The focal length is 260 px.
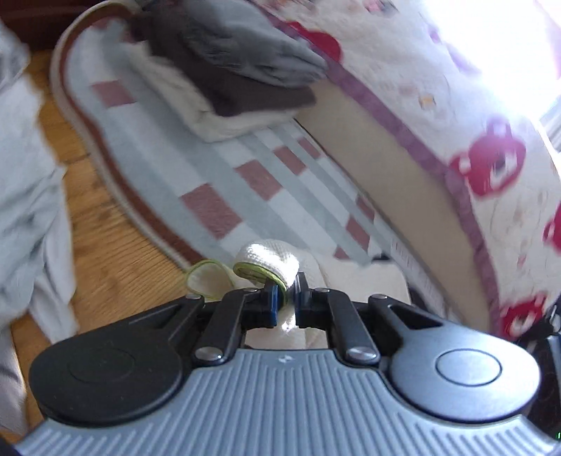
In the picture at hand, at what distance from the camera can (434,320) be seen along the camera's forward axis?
7.4cm

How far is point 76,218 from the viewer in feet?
0.616

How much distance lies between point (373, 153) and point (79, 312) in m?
0.692

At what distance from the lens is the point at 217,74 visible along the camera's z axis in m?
0.297

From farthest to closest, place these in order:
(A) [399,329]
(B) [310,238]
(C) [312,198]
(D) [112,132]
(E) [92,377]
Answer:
(C) [312,198]
(B) [310,238]
(D) [112,132]
(A) [399,329]
(E) [92,377]

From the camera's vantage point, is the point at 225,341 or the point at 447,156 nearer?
the point at 225,341

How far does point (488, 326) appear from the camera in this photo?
70.4 cm

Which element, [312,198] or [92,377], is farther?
[312,198]

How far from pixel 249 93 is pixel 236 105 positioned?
1.31 inches

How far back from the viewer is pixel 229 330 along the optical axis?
7.0 centimetres

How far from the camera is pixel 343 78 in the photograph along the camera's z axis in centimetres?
59.6

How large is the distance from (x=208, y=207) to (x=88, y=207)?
0.473 feet

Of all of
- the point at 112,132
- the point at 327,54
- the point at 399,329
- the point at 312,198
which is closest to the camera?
the point at 399,329

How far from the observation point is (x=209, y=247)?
277mm

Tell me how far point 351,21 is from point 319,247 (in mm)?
582

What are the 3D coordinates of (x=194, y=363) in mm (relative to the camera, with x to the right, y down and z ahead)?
(-23, 38, 59)

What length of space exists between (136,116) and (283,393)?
0.376 metres

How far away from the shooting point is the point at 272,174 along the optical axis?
44.5cm

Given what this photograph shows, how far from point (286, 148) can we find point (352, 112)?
0.762 feet

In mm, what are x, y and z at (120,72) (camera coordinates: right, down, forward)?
(-274, -249, 328)

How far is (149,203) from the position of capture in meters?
0.253

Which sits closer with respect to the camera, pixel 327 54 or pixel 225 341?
pixel 225 341

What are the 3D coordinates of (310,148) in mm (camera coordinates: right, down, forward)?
(67, -178, 635)
